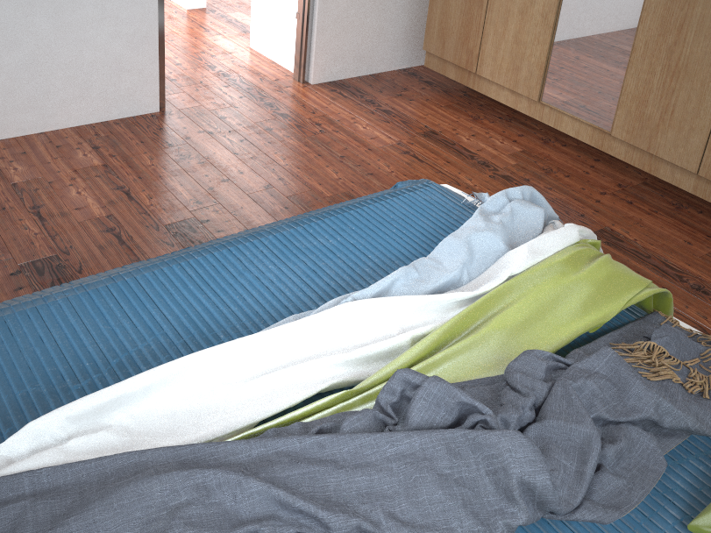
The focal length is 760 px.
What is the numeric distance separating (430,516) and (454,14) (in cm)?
321

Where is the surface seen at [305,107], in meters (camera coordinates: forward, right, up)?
(4.04, -0.27, 0.85)

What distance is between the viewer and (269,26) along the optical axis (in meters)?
4.53

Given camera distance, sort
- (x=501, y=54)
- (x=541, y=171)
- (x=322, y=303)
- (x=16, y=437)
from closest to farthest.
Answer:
(x=16, y=437) < (x=322, y=303) < (x=541, y=171) < (x=501, y=54)

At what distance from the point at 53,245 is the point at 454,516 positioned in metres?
1.89

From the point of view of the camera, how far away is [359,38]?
14.3 feet

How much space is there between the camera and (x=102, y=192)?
3.10 meters

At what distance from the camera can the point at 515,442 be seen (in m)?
1.48

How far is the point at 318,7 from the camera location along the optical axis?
4.07m

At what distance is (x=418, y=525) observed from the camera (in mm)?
1427

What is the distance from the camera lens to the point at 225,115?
3853 millimetres

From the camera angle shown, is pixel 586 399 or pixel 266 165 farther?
pixel 266 165

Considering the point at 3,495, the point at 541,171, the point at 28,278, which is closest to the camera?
the point at 3,495

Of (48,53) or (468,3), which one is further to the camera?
(468,3)

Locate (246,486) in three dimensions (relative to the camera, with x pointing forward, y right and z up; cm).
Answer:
(143, -19, -38)

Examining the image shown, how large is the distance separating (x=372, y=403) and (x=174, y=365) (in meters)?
0.44

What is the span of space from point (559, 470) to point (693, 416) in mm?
413

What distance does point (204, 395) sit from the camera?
1759mm

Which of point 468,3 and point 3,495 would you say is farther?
point 468,3

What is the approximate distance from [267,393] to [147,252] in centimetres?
120

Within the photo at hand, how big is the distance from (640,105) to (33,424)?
281 centimetres

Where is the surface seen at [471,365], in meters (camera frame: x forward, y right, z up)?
(1.89, 0.28, -0.23)

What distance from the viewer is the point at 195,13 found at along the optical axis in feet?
17.4
